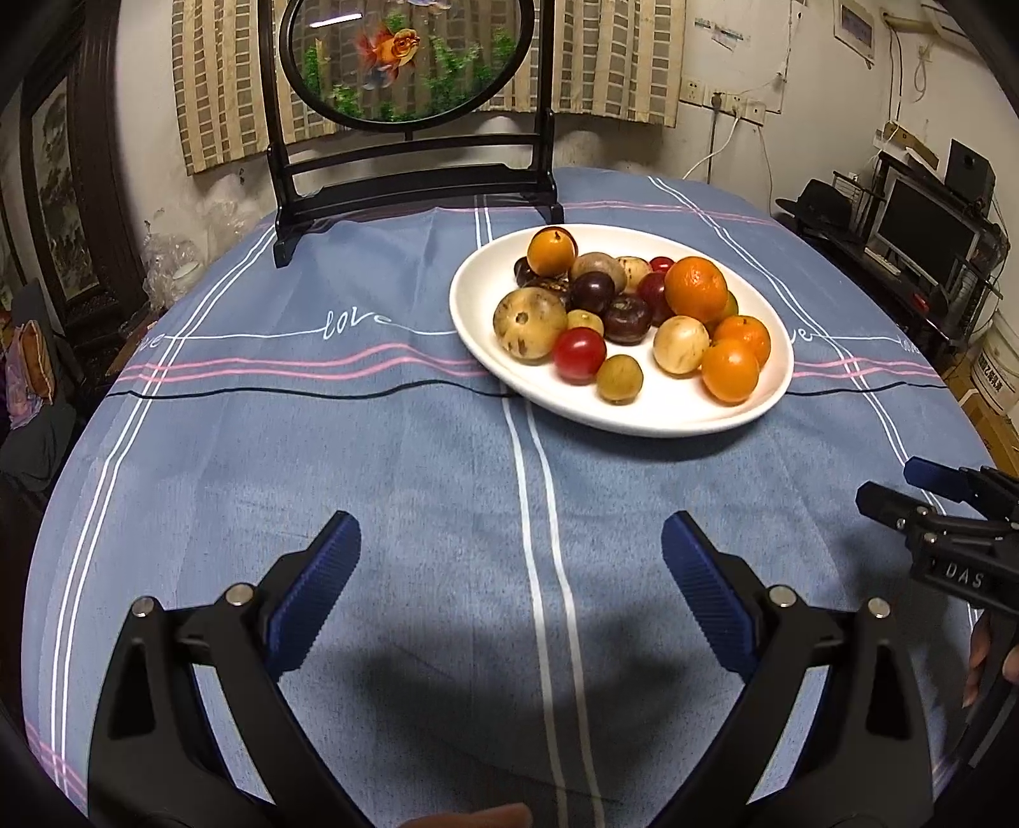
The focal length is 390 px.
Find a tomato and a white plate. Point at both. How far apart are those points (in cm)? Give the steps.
Tomato: pixel (578, 355), depth ≈ 22.2 cm
White plate: pixel (670, 406), depth ≈ 22.5 cm
Difference in the image plane ≈ 6.5 cm
Depth difference = 22.5 − 22.2 = 0.3 cm
Total distance = √(difference in the image plane² + depth difference²) = √(6.5² + 0.3²) = 6.5 cm
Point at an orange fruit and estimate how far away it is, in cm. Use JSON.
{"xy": [695, 283], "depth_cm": 22.3}
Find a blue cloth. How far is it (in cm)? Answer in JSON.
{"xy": [511, 645], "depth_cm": 13.9}
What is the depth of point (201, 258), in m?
0.975
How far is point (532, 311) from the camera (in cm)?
22.8
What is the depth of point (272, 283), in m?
0.347
